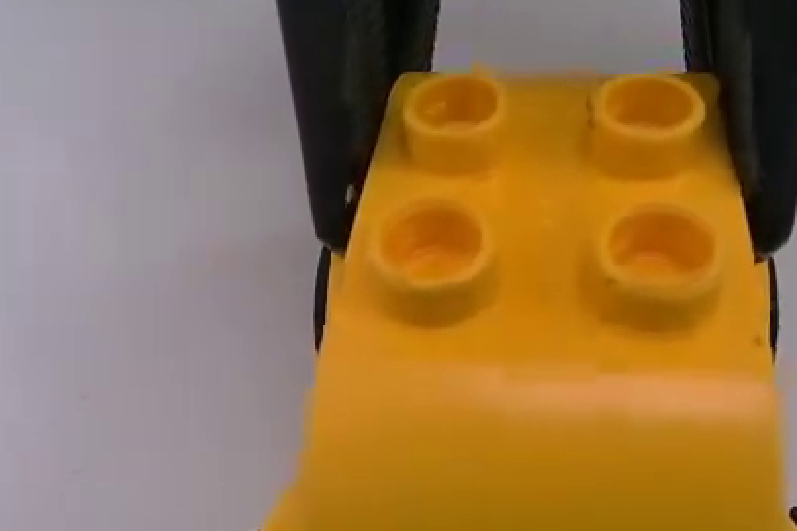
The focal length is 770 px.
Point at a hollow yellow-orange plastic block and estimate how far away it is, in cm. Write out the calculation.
Location: (539, 471)
Edges: (320, 367), (774, 392)
Span in the image = √((774 - 320)² + (392 - 367)²) = 455 px
True span ≈ 3.4 cm
Depth = focal length × true span / span in the image = 770 × 3.4 / 455 = 5.8 cm
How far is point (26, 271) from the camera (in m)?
0.135
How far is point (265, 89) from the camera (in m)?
0.166
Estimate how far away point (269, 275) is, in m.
0.135
